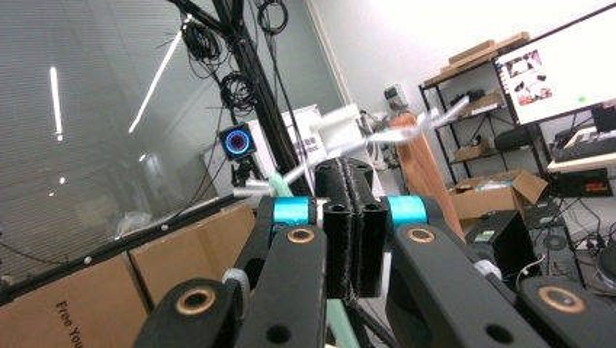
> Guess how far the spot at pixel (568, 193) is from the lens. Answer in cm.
235
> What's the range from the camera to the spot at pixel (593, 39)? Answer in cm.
121
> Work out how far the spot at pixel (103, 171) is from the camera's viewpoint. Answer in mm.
2449
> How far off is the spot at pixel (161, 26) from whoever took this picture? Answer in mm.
2895
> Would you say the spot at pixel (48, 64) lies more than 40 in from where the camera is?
Yes
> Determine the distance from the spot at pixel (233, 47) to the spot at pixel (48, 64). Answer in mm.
1913
